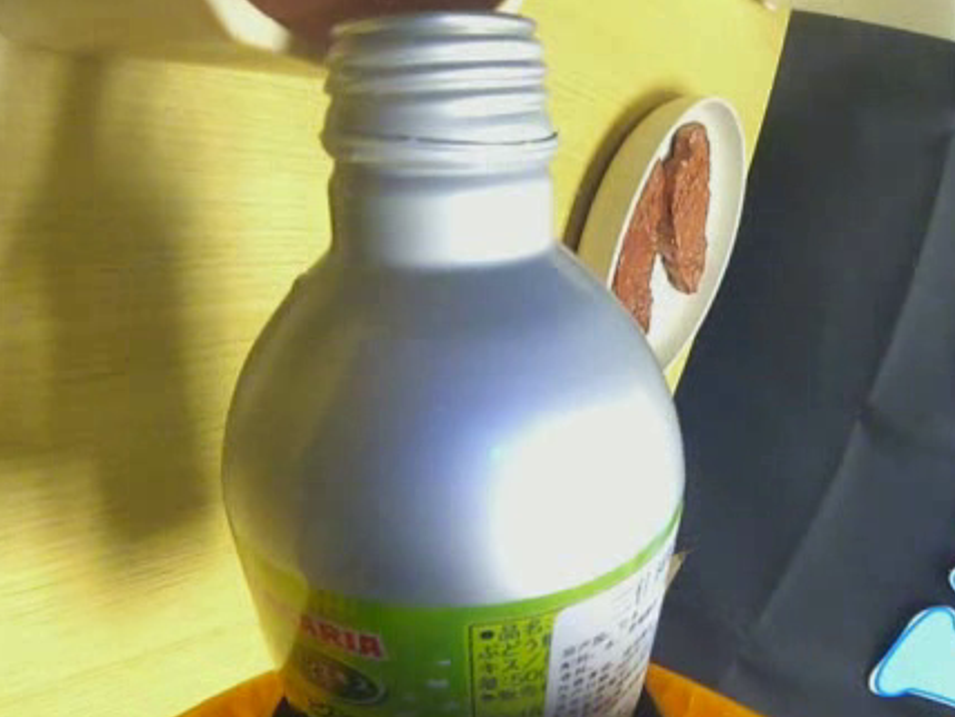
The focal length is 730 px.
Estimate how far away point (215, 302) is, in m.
0.240
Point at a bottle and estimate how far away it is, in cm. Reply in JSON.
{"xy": [456, 416], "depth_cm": 7.6}
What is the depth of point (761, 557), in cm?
67.9
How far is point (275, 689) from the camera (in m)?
0.131
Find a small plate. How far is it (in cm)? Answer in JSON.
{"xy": [674, 304], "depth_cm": 55.8}
